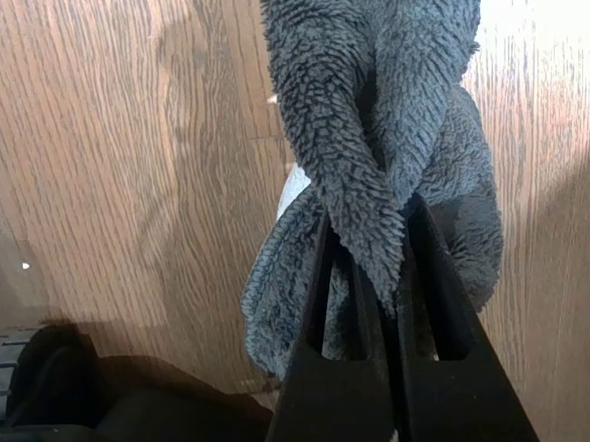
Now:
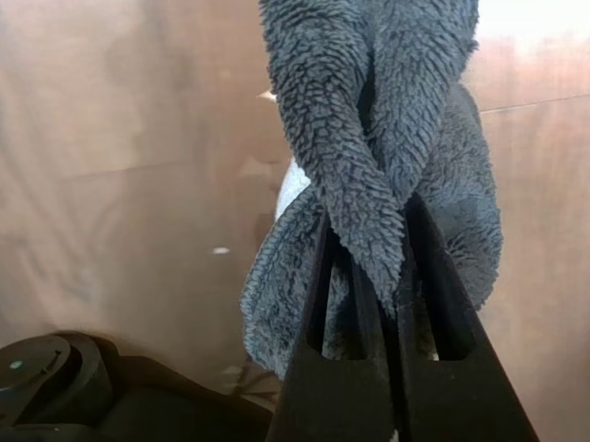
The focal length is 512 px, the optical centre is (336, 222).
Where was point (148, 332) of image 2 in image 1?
out of view
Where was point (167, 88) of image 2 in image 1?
out of view
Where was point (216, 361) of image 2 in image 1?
hidden
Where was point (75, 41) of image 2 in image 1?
out of view
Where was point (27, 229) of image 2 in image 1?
out of view
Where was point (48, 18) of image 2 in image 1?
out of view
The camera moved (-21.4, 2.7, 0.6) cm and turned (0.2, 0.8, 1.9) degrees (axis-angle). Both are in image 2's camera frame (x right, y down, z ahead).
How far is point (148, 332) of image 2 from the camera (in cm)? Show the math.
Same point in image 1: out of view, so can't triangulate
Estimated depth: about 54.8 cm
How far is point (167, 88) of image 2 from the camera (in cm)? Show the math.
Same point in image 1: out of view, so can't triangulate
Estimated depth: about 44.6 cm
